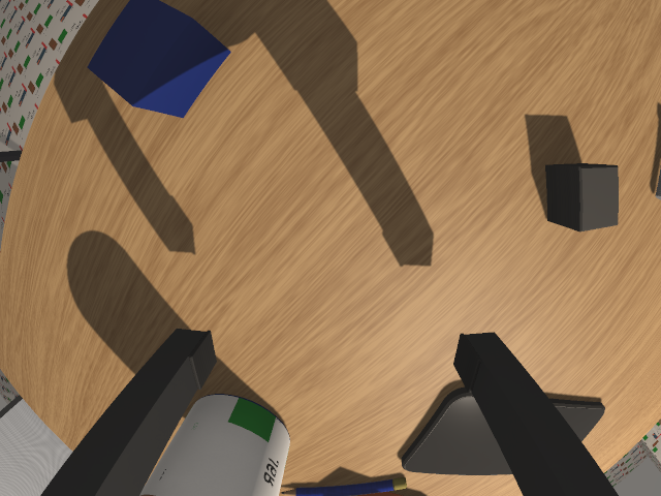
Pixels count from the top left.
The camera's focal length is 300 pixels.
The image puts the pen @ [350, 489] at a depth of 169 mm.
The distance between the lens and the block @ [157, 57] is 79 mm.
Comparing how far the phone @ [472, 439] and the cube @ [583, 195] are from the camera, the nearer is the cube.
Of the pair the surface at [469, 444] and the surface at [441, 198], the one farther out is the surface at [469, 444].
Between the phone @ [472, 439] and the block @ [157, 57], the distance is 248 mm.
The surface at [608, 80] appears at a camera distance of 97 mm.
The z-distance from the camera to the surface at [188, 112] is 119 mm.
